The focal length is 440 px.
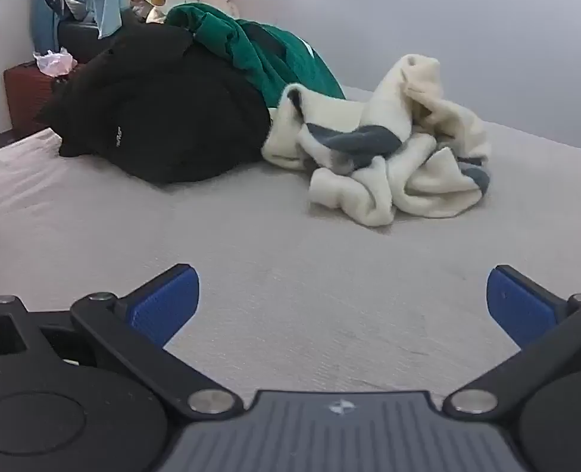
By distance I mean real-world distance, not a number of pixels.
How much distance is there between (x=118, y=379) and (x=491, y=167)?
0.83 m

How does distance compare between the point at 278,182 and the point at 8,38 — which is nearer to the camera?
the point at 278,182

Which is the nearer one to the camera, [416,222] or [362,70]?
[416,222]

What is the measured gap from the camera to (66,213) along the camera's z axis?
22.80 inches

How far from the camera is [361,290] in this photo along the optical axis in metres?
0.49

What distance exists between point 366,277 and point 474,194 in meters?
0.26

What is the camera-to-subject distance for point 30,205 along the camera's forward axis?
0.59 meters

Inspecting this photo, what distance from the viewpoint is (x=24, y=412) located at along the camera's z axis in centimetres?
5.7

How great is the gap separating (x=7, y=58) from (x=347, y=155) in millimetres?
2009

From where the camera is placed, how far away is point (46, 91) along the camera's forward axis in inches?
63.87

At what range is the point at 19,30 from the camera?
5.703 ft

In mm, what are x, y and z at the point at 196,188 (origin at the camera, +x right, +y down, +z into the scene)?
(-143, -70, 661)

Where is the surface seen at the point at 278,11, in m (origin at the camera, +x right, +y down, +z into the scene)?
(-0.077, -1.073, 1.936)

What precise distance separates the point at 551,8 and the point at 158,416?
1.92 metres

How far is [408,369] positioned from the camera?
15.82 inches

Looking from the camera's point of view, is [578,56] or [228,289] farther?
[578,56]

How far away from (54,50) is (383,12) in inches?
63.19

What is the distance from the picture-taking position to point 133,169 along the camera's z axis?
64.7 cm

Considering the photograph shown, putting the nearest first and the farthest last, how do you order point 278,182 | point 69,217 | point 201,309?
1. point 201,309
2. point 69,217
3. point 278,182

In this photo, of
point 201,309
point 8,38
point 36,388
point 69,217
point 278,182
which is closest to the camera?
point 36,388

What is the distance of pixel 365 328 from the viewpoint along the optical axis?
448 mm

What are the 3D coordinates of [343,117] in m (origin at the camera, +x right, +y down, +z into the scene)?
(0.083, -0.189, 0.686)

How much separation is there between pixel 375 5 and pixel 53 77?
145.0 centimetres
